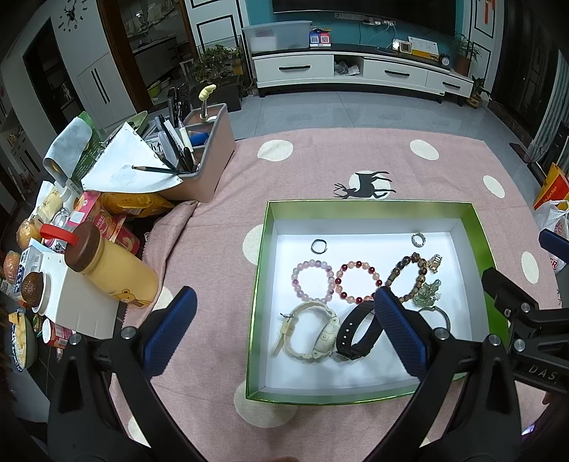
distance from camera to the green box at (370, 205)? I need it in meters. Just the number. 0.234
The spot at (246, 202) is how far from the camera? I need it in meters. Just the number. 0.342
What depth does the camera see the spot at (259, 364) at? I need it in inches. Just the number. 6.8
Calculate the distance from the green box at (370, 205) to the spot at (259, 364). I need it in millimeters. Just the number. 204
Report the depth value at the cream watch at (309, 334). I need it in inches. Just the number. 8.7
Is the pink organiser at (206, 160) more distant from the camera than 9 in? yes
